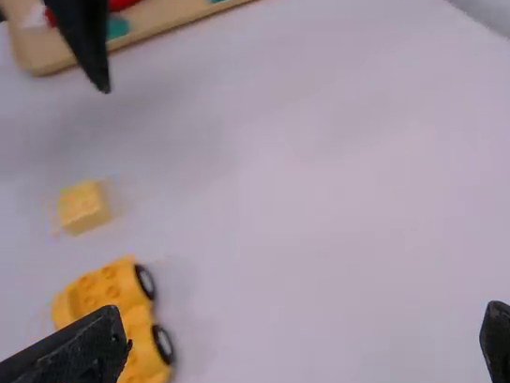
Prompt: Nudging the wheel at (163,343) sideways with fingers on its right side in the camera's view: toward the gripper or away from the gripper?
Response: Away from the gripper

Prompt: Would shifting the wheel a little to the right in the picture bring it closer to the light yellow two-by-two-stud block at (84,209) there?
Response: No

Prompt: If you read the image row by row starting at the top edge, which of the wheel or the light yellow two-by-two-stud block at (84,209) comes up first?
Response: The light yellow two-by-two-stud block

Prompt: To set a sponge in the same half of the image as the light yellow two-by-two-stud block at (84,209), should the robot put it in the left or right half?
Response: Left

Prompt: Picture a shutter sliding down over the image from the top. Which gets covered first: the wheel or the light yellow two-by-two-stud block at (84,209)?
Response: The light yellow two-by-two-stud block

